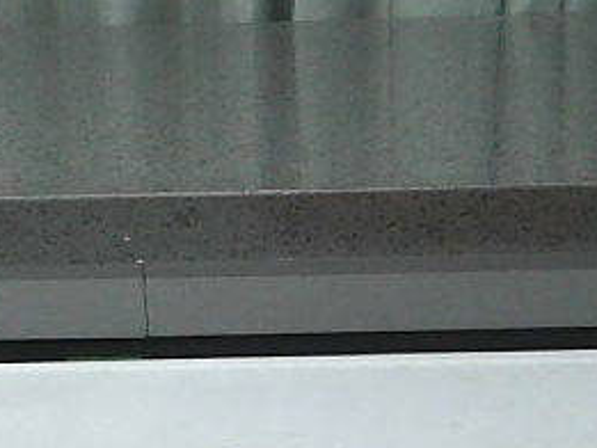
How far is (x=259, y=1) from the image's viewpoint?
110.6 cm

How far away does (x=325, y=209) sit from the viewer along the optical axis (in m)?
0.590

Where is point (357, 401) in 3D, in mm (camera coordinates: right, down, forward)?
(31, 91, 579)

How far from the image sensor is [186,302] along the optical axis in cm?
60.4

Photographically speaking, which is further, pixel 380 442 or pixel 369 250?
pixel 369 250

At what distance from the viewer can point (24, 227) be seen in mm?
580

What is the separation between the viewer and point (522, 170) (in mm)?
629

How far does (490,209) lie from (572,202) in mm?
42

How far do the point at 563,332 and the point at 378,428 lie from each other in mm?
133

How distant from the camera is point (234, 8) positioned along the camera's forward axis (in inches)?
43.60

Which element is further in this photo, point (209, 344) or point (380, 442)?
point (209, 344)

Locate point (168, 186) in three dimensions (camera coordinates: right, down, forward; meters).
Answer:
(-0.069, -0.020, 0.594)

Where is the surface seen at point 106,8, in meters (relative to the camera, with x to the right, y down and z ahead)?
(-0.184, -0.207, 1.085)

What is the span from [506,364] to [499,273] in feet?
0.185

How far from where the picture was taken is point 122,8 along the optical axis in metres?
1.081

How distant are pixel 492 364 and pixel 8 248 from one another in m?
0.271

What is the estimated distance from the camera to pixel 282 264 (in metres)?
0.600

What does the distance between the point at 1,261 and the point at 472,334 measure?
25.7 centimetres

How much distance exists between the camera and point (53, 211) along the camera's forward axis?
0.579m

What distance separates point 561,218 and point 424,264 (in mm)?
73
